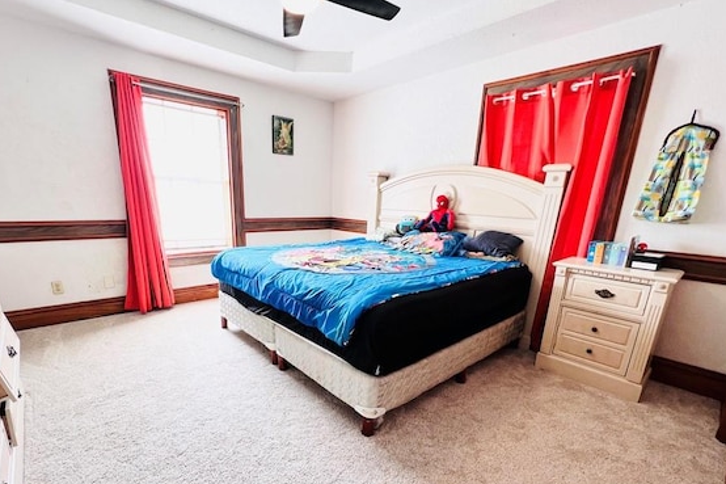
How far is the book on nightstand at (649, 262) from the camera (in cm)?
206.2
